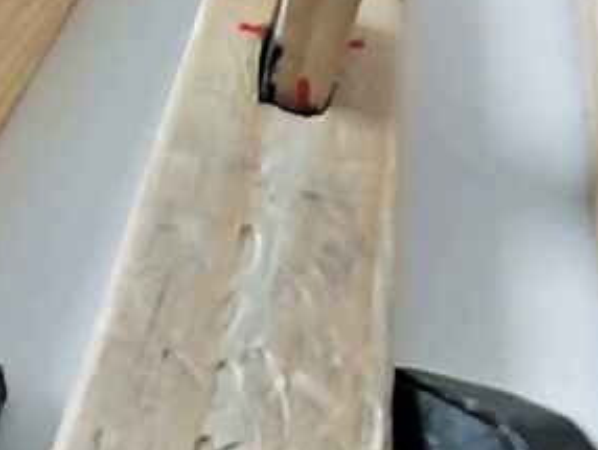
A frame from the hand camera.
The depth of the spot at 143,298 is 8.1 centimeters.
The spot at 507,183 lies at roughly 14.2 centimeters from the camera.
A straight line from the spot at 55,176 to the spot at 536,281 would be 9.4 centimeters long.
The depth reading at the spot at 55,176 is 12.6 centimeters.
